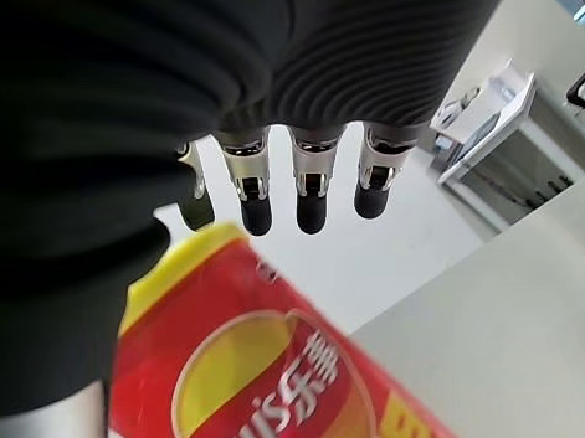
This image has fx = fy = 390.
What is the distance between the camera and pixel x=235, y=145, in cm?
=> 11.8 centimeters
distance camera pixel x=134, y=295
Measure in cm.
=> 9.6 centimeters
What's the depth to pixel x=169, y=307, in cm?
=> 9.8 centimeters
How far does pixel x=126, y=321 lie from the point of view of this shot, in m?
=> 0.094 meters
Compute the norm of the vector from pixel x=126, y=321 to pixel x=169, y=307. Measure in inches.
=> 0.4 inches
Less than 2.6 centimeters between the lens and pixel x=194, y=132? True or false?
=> False
